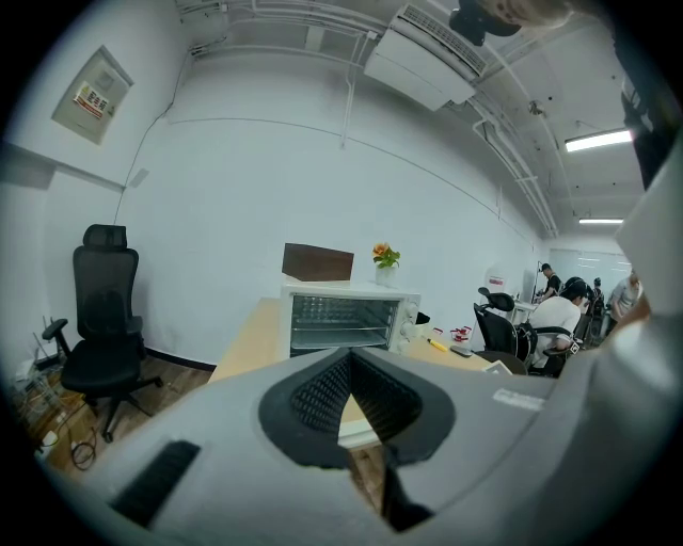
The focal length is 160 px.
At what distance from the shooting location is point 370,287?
0.49 m

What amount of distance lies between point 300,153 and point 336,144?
0.32 meters

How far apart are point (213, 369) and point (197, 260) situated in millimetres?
923

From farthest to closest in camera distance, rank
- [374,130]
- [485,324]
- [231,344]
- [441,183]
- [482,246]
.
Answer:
[482,246]
[441,183]
[374,130]
[485,324]
[231,344]

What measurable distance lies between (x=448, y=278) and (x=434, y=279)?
0.23 m

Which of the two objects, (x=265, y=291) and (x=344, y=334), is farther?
(x=265, y=291)

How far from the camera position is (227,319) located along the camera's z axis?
1.05 metres

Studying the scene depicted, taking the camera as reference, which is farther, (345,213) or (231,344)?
(345,213)

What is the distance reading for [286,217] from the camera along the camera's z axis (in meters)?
1.10

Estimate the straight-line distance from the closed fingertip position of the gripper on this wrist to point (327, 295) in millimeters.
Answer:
292

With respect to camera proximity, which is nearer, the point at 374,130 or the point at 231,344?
the point at 231,344

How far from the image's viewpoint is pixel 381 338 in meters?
0.53

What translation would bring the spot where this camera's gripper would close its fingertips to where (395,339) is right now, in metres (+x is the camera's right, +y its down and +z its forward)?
(0.157, 0.171, 0.379)

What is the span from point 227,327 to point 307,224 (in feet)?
3.34

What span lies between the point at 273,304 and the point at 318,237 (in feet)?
1.89

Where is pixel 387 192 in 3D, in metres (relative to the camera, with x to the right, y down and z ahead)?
(0.379, -0.691, 1.311)

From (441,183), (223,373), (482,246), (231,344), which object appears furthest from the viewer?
(482,246)

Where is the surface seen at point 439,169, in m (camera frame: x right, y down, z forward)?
(1.043, -1.129, 1.459)

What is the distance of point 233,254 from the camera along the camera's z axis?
1022 millimetres

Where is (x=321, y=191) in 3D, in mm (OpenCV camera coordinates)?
(-176, -611, 1156)

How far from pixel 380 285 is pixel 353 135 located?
139.4 cm

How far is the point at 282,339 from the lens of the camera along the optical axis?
1.256ft

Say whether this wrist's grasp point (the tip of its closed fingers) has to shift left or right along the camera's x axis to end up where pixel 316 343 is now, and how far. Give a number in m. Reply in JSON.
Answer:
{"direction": "left", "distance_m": 0.092}

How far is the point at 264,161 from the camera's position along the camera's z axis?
1011 millimetres

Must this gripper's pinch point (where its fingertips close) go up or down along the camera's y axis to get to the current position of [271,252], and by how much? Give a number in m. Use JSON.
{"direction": "up", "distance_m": 0.189}

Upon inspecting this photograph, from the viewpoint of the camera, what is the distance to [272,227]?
3.555ft

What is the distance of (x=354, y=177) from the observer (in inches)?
47.94
